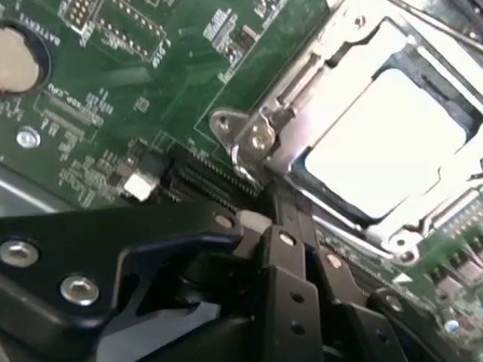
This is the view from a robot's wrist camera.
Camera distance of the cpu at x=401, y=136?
6in

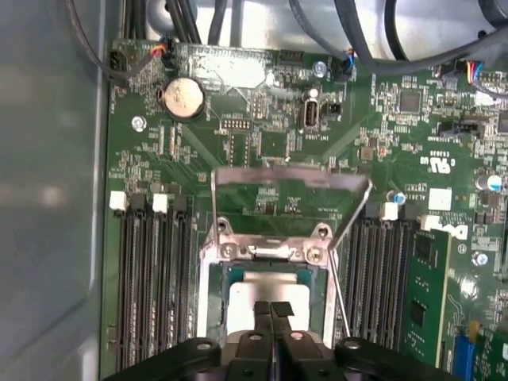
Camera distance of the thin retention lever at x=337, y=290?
7in

